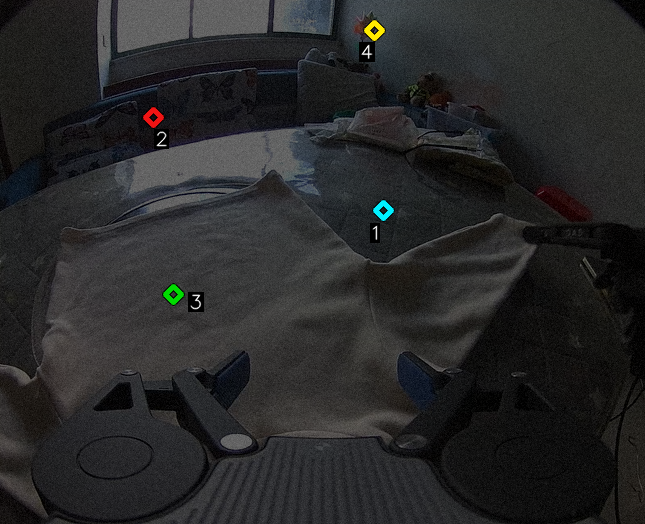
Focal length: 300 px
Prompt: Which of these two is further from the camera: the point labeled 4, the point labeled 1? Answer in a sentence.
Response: Between the point labeled 4 and the point labeled 1, the one lying at greater depth is the point labeled 4.

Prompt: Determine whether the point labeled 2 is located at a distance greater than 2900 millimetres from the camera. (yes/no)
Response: no

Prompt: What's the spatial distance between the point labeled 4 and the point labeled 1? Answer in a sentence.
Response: The real-world distance between the point labeled 4 and the point labeled 1 is approximately 2268 millimetres.

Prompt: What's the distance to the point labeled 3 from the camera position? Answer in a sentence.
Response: The range from the camera to the point labeled 3 is 215 millimetres.

